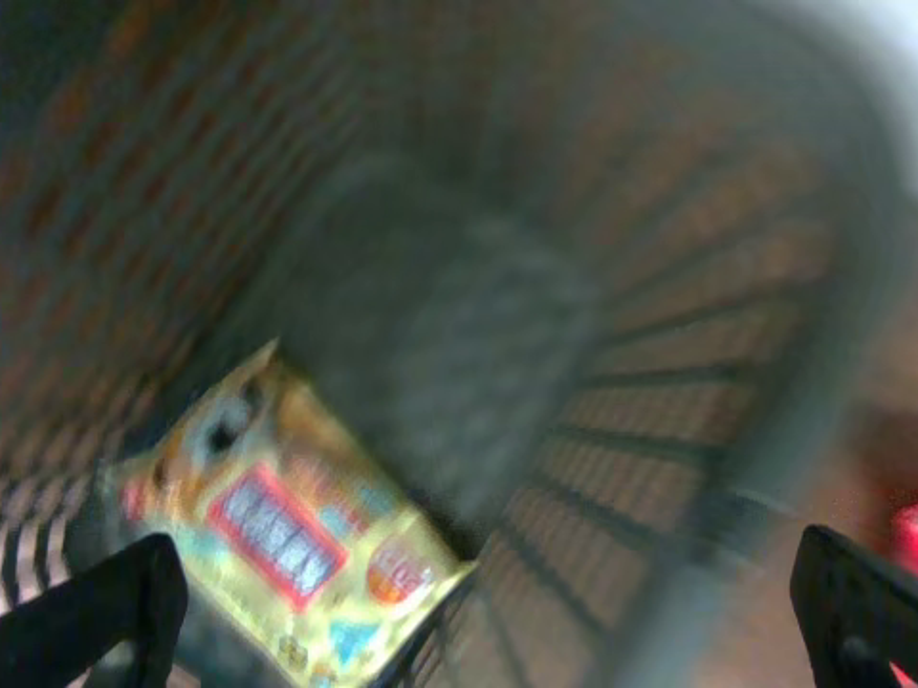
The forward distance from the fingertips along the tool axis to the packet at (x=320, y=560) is 8.3 in.
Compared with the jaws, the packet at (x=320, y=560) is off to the left.
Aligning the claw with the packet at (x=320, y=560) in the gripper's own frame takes 4.2 in left and 8.4 in down.
